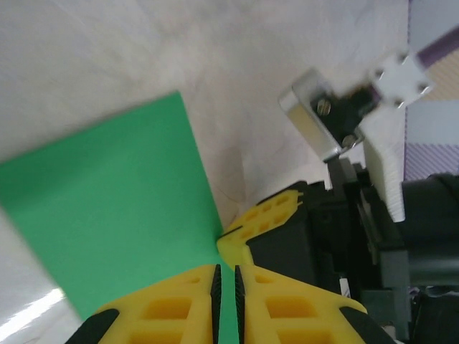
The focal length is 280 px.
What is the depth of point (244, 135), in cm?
19.8
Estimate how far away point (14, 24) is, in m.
0.10
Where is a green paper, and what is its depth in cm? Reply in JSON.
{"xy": [110, 203], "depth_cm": 13.5}
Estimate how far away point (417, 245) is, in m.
0.13
